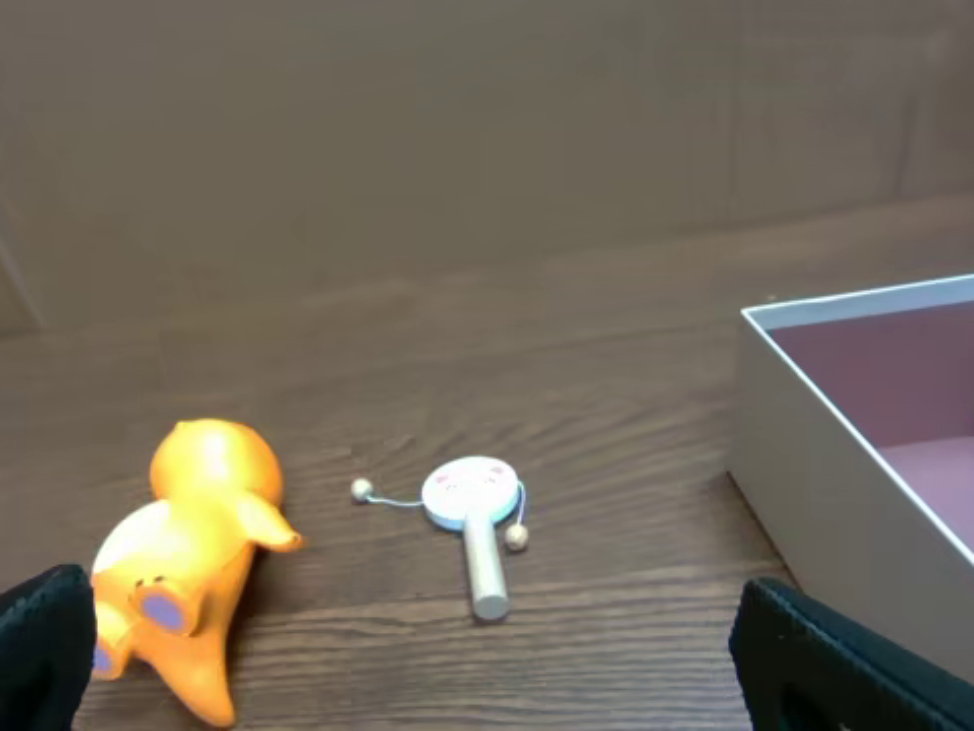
**Left or right in the image: which way should the orange toy be moved to line up with the gripper?
[A] left
[B] right**
[B]

**Would a 29 centimetres forward shift leave the gripper's fingertips beyond the orange toy?
[A] No
[B] Yes**
[B]

